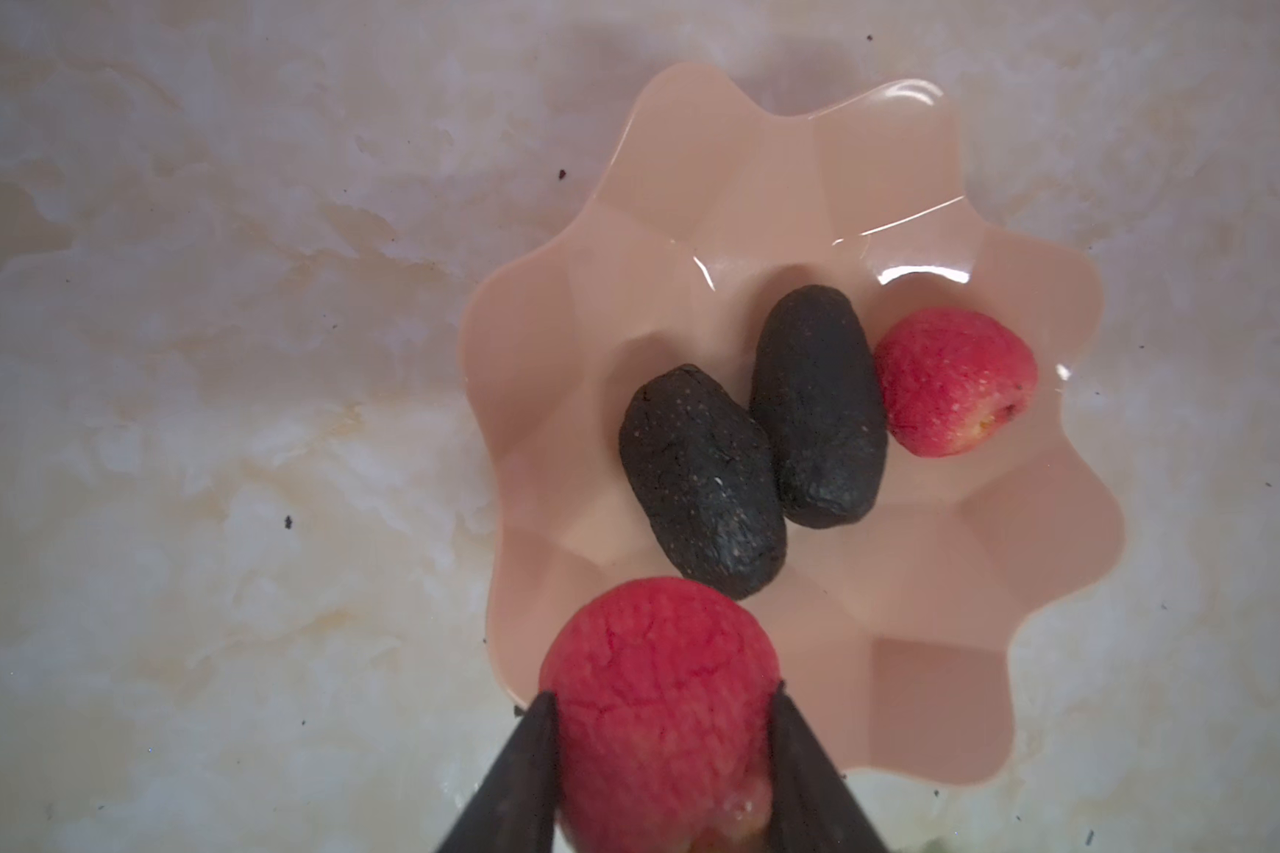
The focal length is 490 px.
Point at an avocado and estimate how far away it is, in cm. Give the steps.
Position in the image: (695, 451)
Endpoints: (658, 377), (760, 588)
Size in the image = sqrt((760 - 658)^2 + (588 - 377)^2) = 234 px
Physical size ≈ 8.1 cm
Depth = focal length * physical size / size in the image = 490 * 8.1 / 234 = 17.0 cm
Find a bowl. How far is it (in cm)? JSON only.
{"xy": [744, 204], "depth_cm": 19.5}
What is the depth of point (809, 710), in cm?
19.7
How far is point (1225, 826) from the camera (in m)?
0.306
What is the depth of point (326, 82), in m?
0.193
